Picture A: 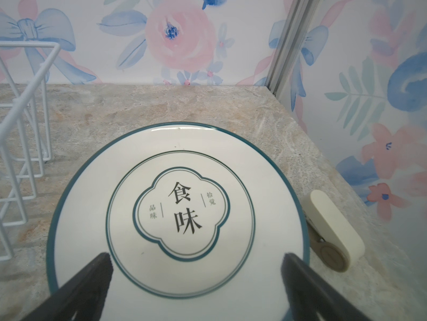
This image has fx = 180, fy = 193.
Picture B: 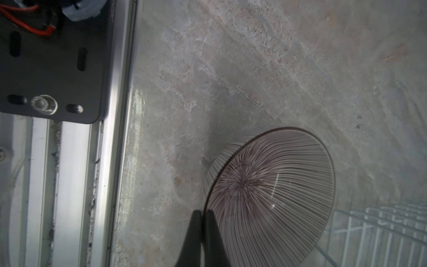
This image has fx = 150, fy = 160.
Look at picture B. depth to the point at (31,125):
11.8 centimetres
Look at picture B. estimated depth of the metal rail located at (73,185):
13.0 centimetres
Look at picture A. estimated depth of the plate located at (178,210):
16.0 centimetres
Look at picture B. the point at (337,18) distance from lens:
16.8 centimetres
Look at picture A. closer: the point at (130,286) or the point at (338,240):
The point at (130,286)
